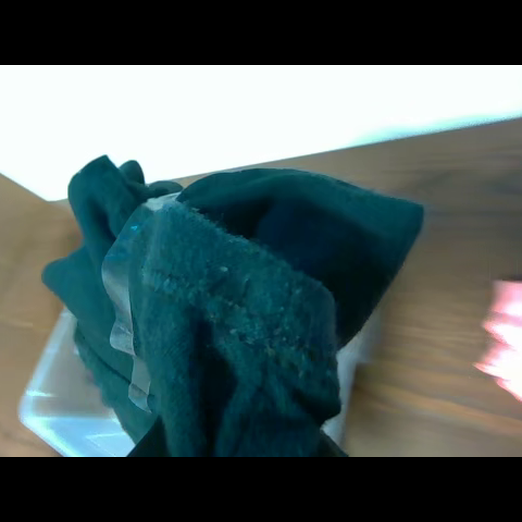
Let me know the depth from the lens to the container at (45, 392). Approx. 43 centimetres
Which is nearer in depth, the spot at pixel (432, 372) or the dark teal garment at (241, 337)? The dark teal garment at (241, 337)
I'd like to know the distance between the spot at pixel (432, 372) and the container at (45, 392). Approx. 46 centimetres
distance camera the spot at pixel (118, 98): Approx. 55 centimetres
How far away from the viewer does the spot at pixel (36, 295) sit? Approx. 79 centimetres
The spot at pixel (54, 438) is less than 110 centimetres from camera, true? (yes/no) Yes
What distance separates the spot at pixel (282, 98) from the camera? Approx. 48 centimetres
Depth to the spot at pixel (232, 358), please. Approx. 7 centimetres
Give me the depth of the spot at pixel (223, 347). Approx. 7 centimetres
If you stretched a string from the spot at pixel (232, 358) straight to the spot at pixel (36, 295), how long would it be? Approx. 88 centimetres
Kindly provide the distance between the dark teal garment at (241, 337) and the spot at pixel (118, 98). Approx. 59 centimetres
